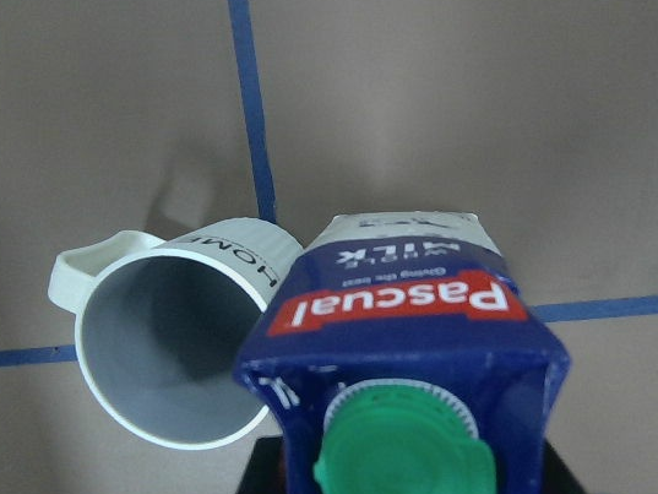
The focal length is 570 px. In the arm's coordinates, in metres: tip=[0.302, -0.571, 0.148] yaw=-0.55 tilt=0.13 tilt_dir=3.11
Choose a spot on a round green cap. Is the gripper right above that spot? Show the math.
Round green cap: pixel (401, 471)
Spot straight below the gripper: (411, 320)
Offset right in the picture: about 0.002 m
Offset up in the picture: about 0.025 m, after correcting for the viewing angle (in raw pixels, the point is below the landing spot)
Picture right, in the arm's axes = (cos(yaw), sin(yaw)) = (cos(-0.55), sin(-0.55)) = (0.853, -0.523)
Picture up, in the arm's axes = (-sin(yaw), cos(yaw)) = (0.523, 0.853)
Move = offset right * picture right + offset up * picture up = 0.002 * (0.853, -0.523) + 0.025 * (0.523, 0.853) = (0.015, 0.020) m
New position = tip + move = (0.302, -0.571) + (0.015, 0.020) = (0.317, -0.551) m
Distance to move = sqrt(0.015^2 + 0.020^2) = 0.025 m
Lined up (within 0.02 m)? 0.025 >= 0.02, so no
